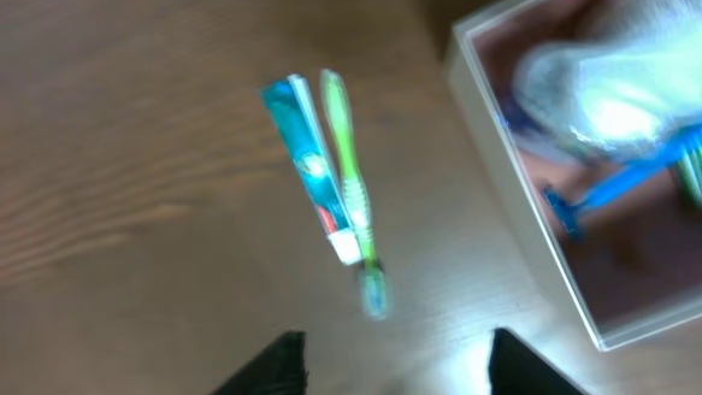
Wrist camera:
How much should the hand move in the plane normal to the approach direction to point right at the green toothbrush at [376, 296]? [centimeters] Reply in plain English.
To line the gripper up with the green toothbrush at [376, 296] in its own frame, it should move 0.9cm to the left and 12.8cm down.

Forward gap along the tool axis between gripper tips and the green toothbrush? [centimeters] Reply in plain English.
The remaining forward travel before the fingers are even with the green toothbrush is 18.1cm.

